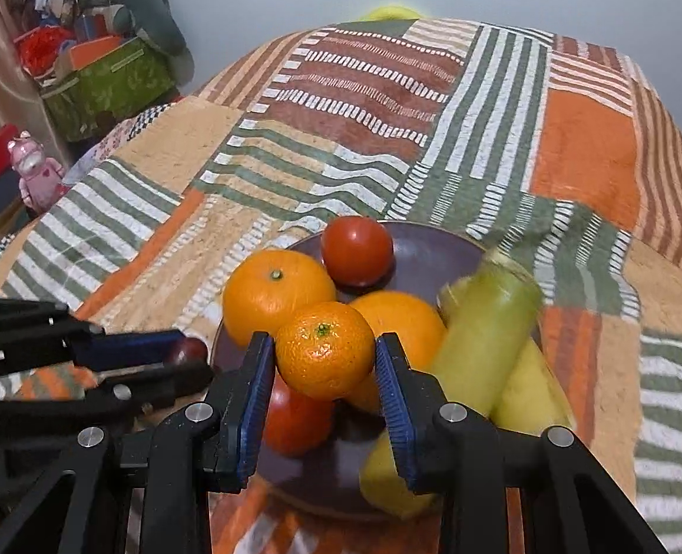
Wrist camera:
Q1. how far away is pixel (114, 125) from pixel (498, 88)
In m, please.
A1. ~1.032m

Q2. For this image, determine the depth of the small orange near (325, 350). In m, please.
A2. ~0.114m

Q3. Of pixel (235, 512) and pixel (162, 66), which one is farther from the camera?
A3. pixel (162, 66)

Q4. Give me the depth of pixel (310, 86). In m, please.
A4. ~0.356m

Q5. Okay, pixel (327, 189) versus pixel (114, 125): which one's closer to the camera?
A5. pixel (327, 189)

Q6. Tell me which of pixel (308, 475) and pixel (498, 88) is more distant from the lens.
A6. pixel (498, 88)

